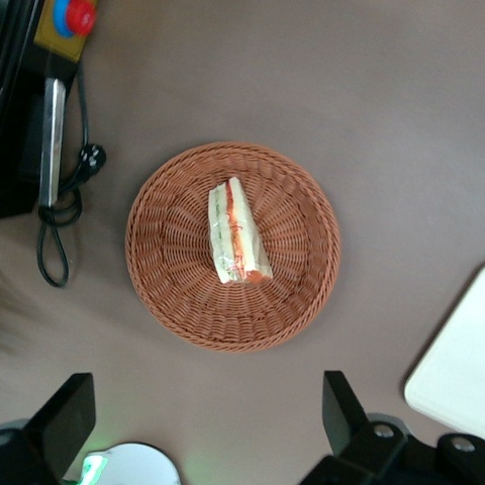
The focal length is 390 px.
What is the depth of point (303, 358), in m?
0.621
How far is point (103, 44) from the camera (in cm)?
53.9
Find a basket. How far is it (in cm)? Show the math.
Pixel: (166, 293)
Opposite edges: (125, 247), (340, 247)
Size in the image = 340 − 125 = 215 px
Real size ≈ 29.3 cm
Depth = focal length × real size / size in the image = 390 × 29.3 / 215 = 53.1 cm
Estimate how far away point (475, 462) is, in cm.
9.1
